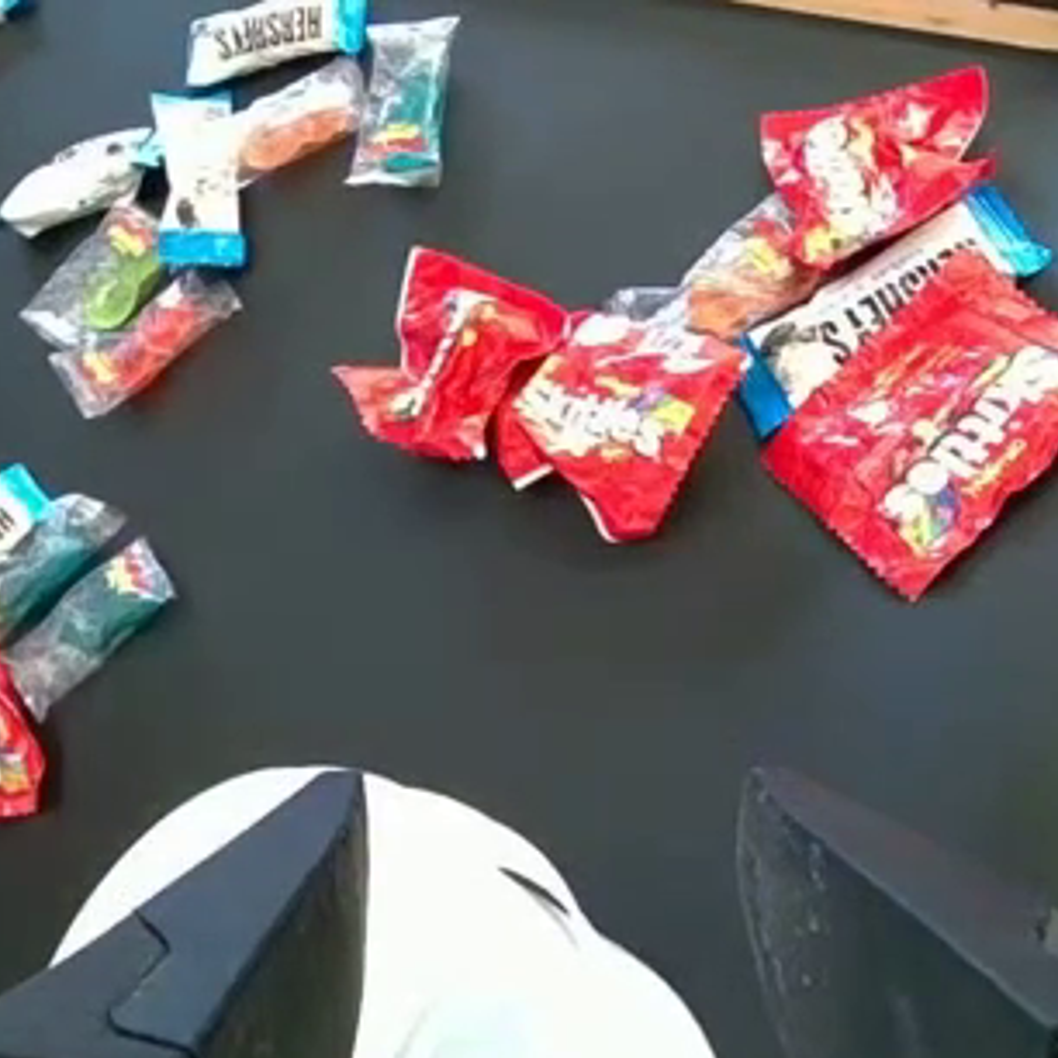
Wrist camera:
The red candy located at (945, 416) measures 8cm across.
